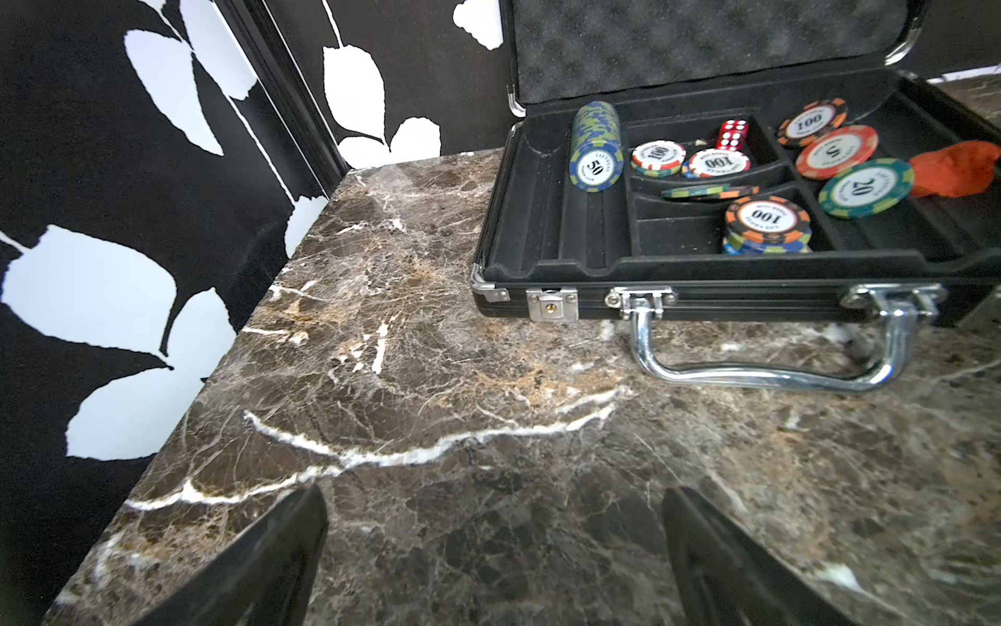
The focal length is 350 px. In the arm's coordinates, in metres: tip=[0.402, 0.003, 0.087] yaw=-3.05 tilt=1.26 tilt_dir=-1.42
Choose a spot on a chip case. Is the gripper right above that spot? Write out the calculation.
Chip case: at (596, 281)
Spot straight below the gripper: (525, 561)
Gap right in the picture ~ 0.051 m
Gap up in the picture ~ 0.109 m
Picture right, in the arm's axes = (cos(yaw), sin(yaw)) = (cos(-3.05), sin(-3.05)) = (-0.996, -0.091)
Picture up, in the arm's axes = (-sin(yaw), cos(yaw)) = (0.091, -0.996)
Move = gap right * picture right + gap up * picture up = 0.051 * (-0.996, -0.091) + 0.109 * (0.091, -0.996) = (-0.041, -0.113) m
Goal = tip + move = (0.402, 0.003) + (-0.041, -0.113) = (0.361, -0.110) m
Length of the move = sqrt((-0.041)**2 + (-0.113)**2) = 0.120 m
Lined up (within 0.02 m)? 0.120 >= 0.02, so no
